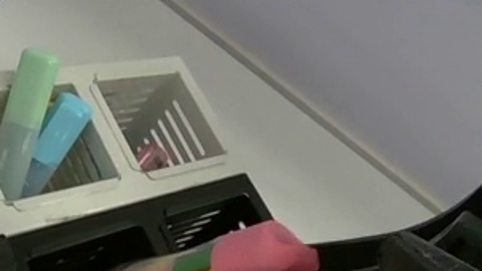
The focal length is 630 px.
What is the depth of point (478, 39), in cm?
67.8
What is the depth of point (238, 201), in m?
0.435
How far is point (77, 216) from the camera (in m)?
0.356
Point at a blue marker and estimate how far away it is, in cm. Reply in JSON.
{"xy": [71, 115], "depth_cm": 38.2}
